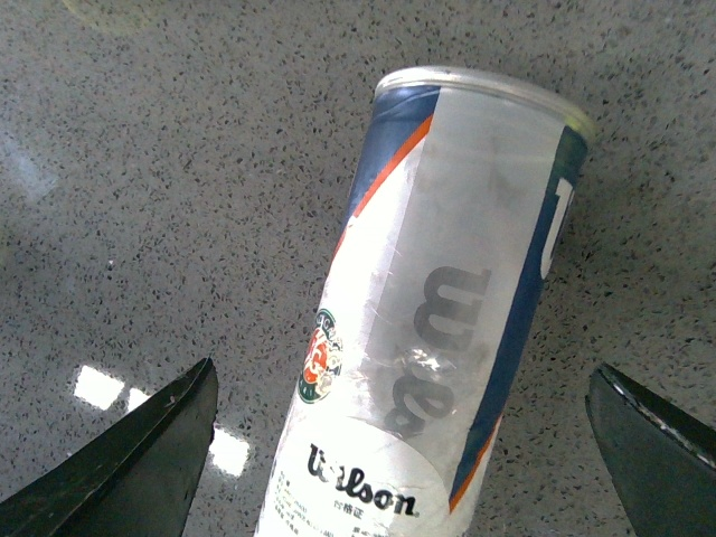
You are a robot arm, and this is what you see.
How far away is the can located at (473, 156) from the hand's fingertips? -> Estimated at 6.0 cm.
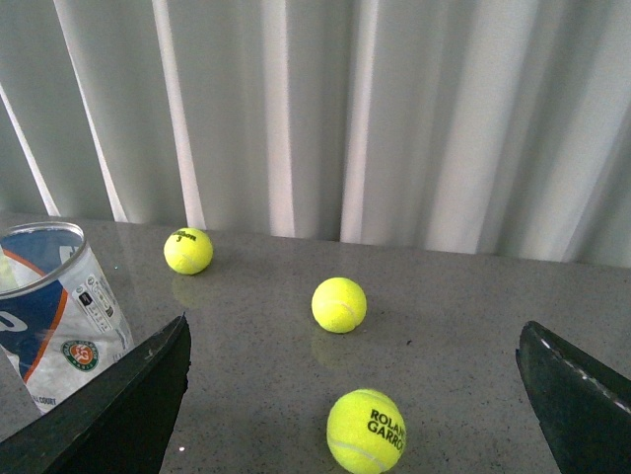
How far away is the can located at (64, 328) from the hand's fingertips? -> Estimated at 24.7 cm.
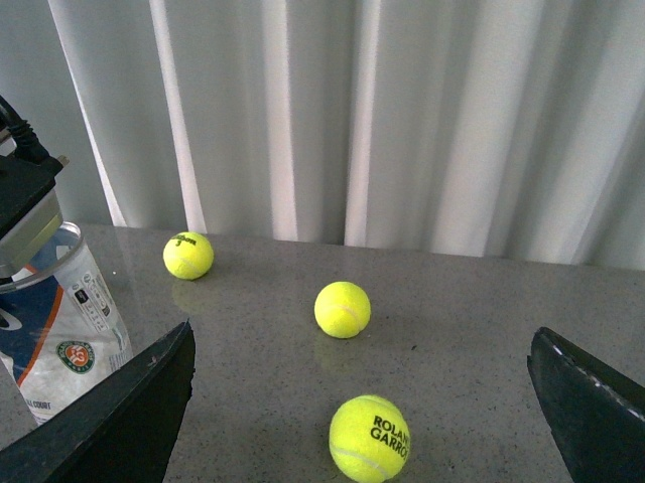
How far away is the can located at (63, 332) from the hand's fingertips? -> Estimated at 25.3 cm.
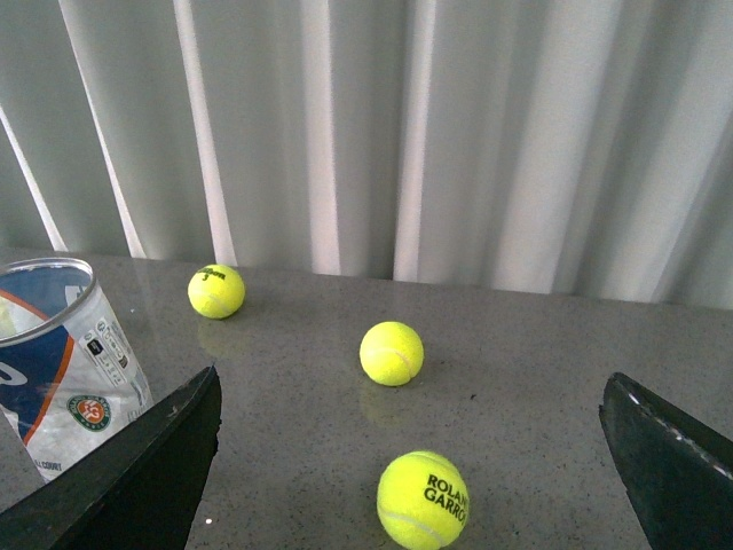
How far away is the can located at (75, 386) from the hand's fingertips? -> Estimated at 25.4 cm.
